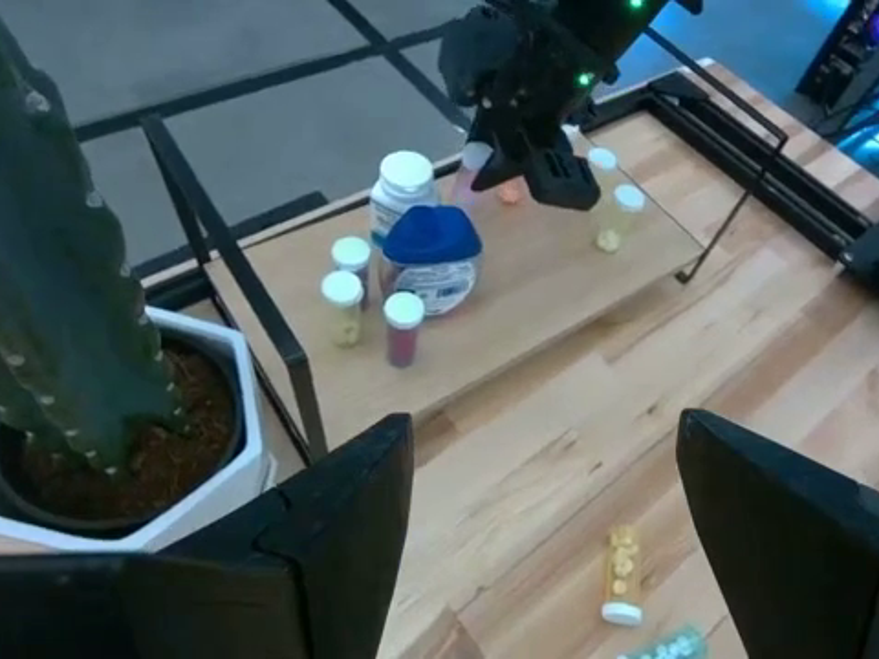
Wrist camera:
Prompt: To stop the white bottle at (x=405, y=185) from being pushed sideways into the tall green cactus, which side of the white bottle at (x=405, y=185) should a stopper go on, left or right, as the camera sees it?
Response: left

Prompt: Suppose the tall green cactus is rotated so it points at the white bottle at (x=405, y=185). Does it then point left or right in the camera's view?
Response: right

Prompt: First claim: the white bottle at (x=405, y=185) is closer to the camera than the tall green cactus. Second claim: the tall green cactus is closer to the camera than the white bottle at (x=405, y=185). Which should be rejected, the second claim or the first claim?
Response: the first claim

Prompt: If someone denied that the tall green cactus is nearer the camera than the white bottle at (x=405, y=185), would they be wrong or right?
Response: wrong

